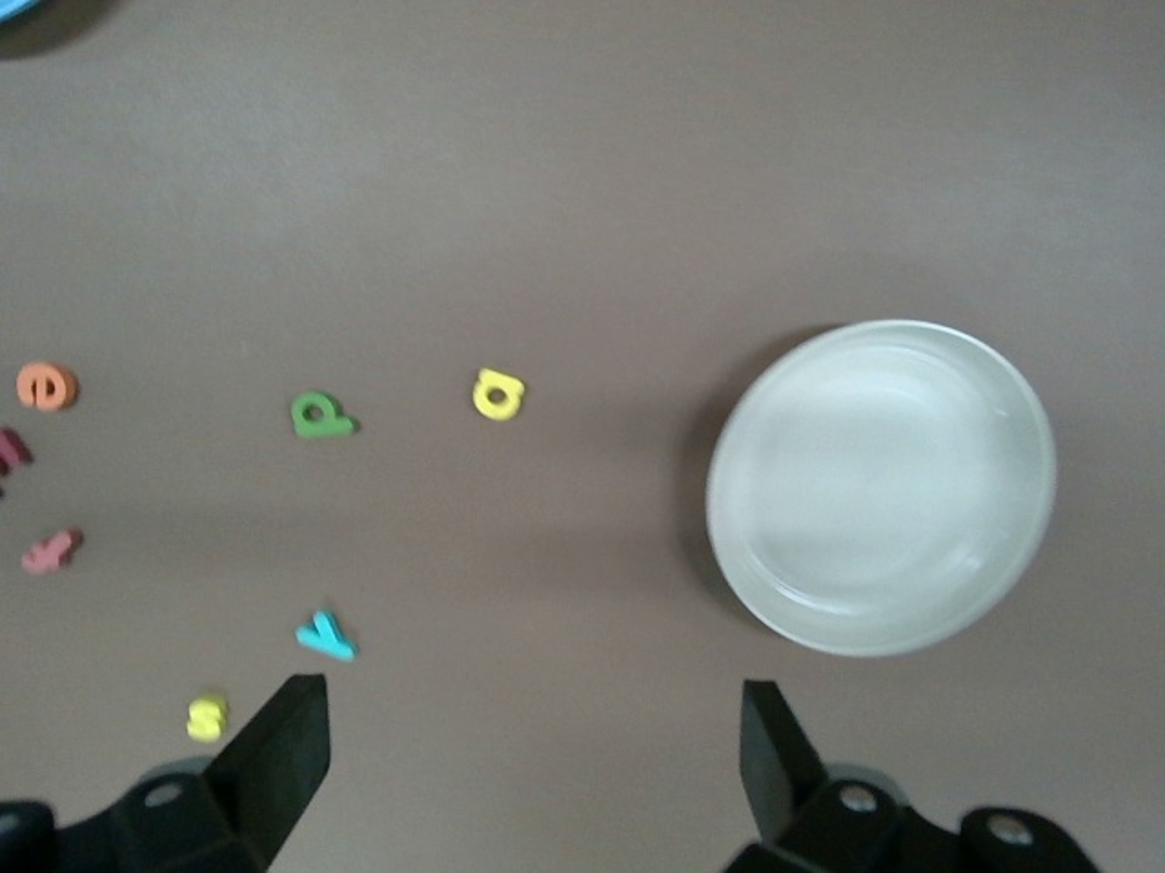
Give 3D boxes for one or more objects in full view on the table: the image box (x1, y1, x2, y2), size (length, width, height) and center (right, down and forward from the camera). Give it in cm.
- white plate: [706, 320, 1056, 657], [19.5, 19.3, 2.2], [17.2, 3.3, 41.0] cm

